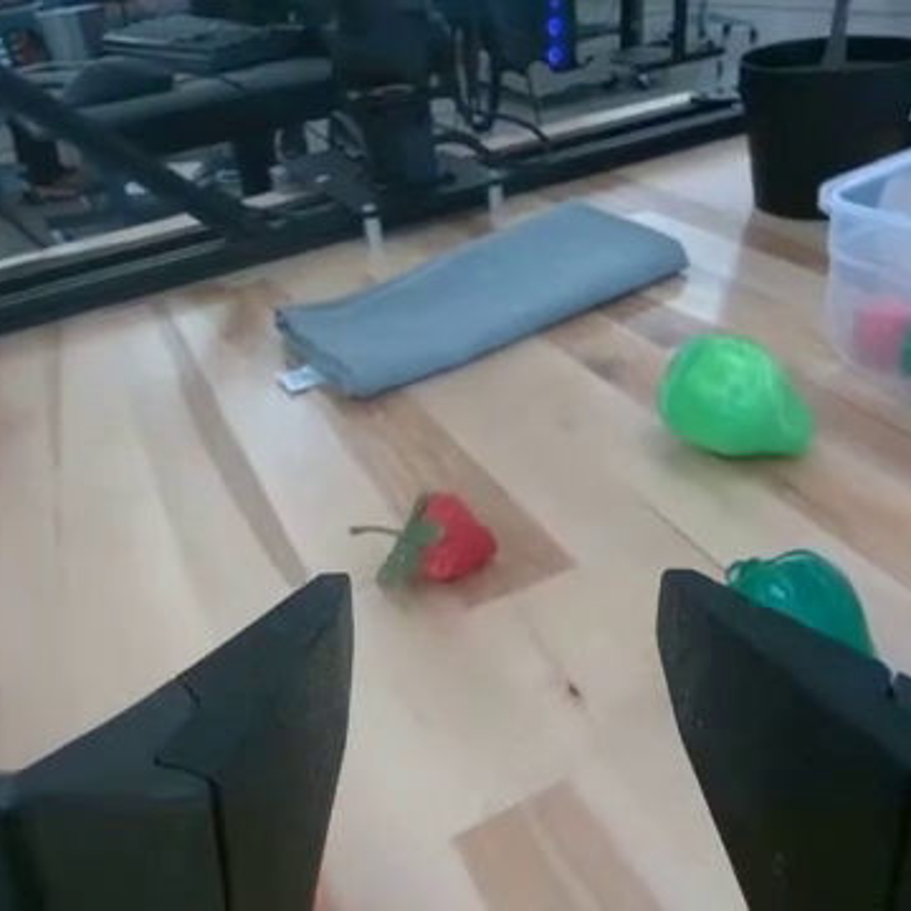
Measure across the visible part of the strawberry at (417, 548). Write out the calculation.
Physical span ~ 4.3 cm
Edge pixels: (379, 567), (480, 519)
Apparent span = sqrt((480 - 379)**2 + (567 - 519)**2) = 112 px
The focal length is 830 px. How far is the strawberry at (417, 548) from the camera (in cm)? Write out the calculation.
Distance = focal length * physical span / apparent span = 830 * 4.3 / 112 = 31.9 cm
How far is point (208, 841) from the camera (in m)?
0.059
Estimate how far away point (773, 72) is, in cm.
52.4
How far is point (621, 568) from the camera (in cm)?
30.5
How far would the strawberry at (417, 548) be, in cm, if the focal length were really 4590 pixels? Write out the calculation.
Distance = focal length * physical span / apparent span = 4590 * 4.3 / 112 = 176.2 cm
